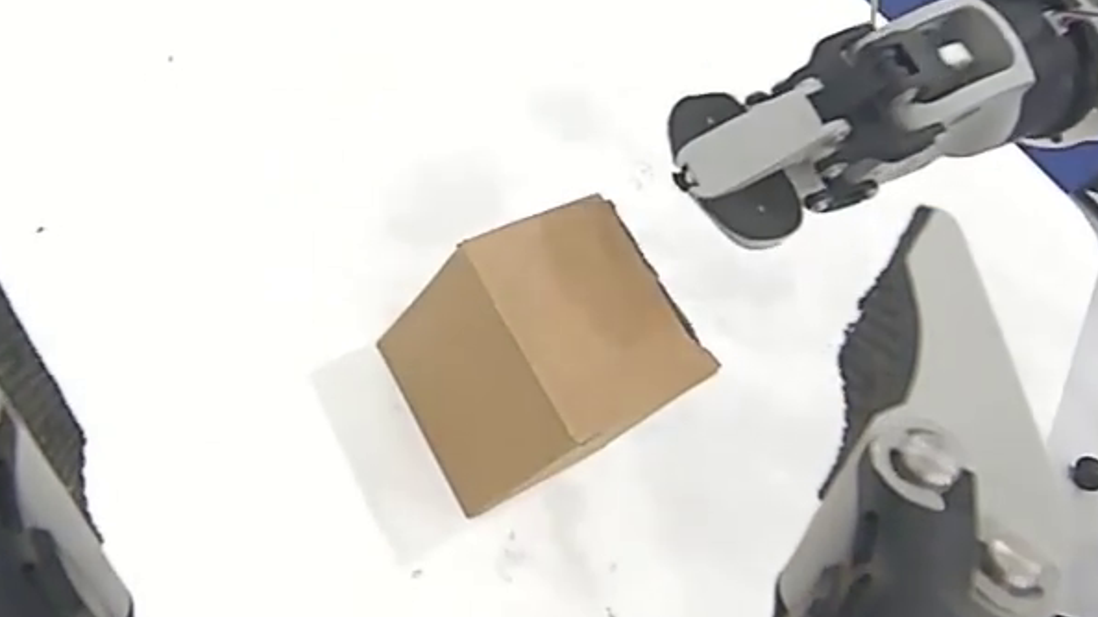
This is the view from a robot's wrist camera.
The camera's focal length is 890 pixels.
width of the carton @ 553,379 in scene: 0.11 metres
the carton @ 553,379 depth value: 0.30 metres
